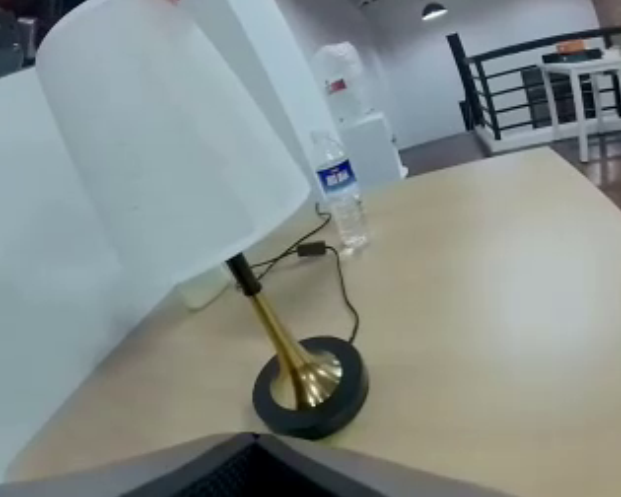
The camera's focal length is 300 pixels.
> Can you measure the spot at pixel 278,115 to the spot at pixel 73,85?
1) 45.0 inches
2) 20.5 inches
1
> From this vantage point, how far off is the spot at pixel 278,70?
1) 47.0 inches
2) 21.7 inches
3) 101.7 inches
1
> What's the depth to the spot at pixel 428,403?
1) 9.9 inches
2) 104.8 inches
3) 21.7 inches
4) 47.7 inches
1
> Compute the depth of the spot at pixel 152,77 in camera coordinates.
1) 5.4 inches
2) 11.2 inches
1
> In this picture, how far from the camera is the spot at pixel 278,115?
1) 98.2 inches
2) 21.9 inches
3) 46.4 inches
3
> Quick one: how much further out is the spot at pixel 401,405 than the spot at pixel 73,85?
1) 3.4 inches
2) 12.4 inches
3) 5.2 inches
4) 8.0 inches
3
